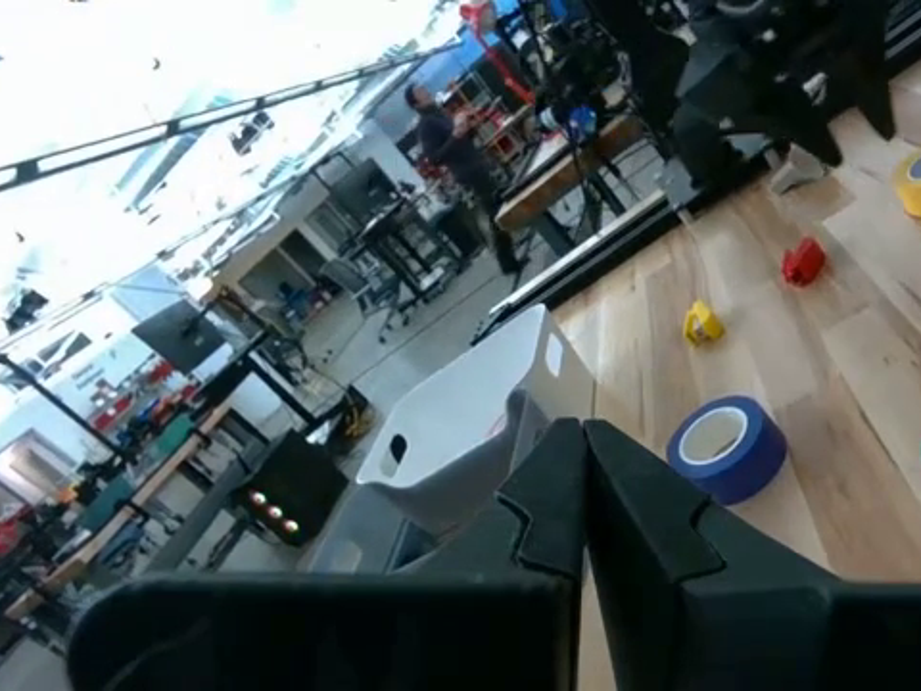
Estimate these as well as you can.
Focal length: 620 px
the blue roll left/right of gripper = Right.
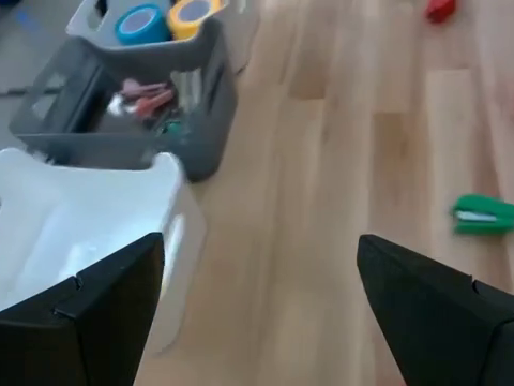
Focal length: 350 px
the grey bin at (53,124) left/right of gripper = Left.
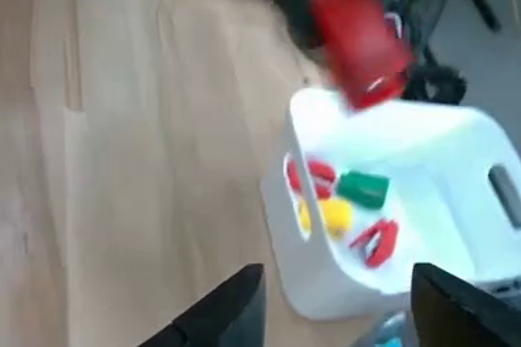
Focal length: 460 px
the white bin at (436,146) left/right of gripper = Right.
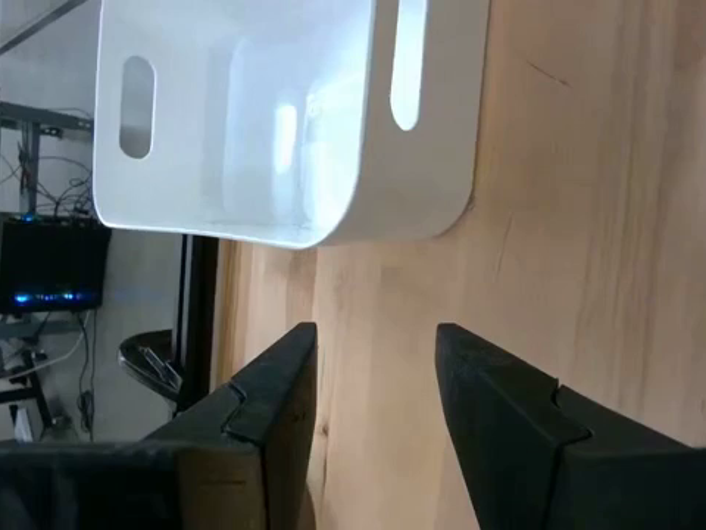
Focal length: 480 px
the white bin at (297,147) left/right of gripper = Left.
